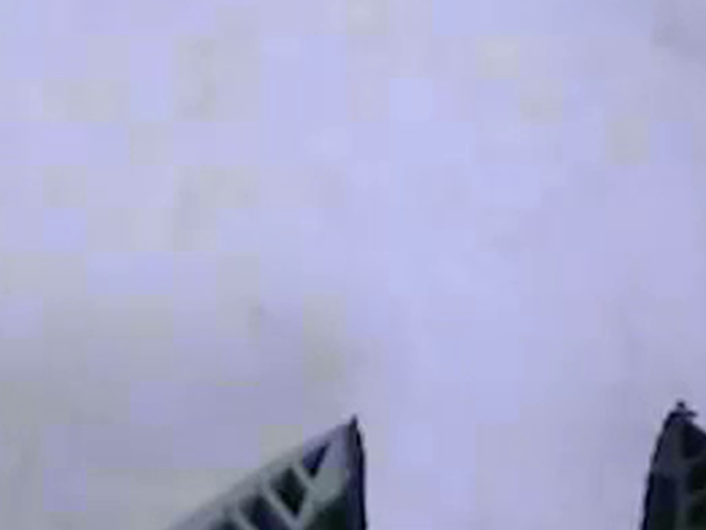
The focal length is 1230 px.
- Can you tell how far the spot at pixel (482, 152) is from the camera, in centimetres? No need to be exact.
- Looks like 17 centimetres.
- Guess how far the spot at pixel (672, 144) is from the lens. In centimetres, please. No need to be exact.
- About 17 centimetres.
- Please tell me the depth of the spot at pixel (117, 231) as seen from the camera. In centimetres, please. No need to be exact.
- Roughly 16 centimetres from the viewpoint.
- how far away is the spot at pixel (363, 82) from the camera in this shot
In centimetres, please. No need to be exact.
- 17 centimetres, roughly.
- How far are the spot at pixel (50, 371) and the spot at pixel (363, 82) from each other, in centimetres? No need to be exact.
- It's about 6 centimetres.
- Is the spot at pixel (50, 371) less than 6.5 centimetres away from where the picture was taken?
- No.
